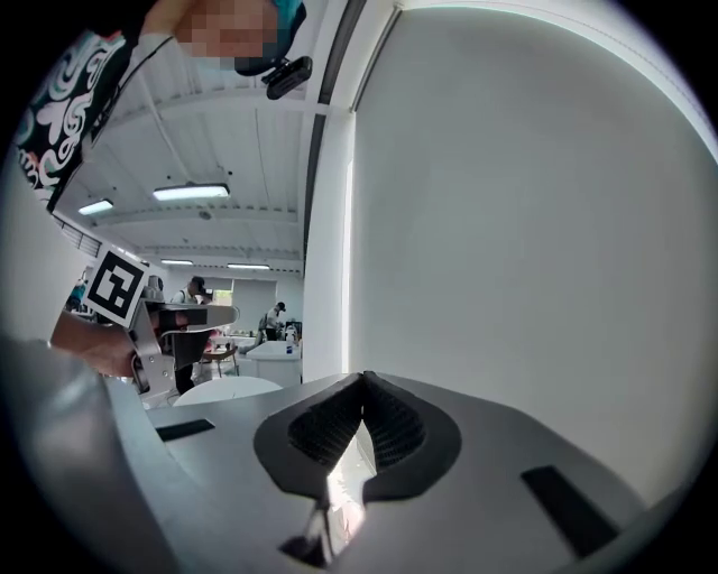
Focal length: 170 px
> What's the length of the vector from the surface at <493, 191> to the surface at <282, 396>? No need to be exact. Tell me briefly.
Around 26 centimeters.
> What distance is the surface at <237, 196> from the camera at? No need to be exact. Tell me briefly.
Looks like 228 centimeters.
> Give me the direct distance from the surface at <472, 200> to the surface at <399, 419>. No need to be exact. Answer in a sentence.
I'd say 23 centimeters.
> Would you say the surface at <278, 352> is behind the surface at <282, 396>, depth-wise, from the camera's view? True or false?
true
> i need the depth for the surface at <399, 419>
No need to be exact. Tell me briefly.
Close to 7 centimeters.
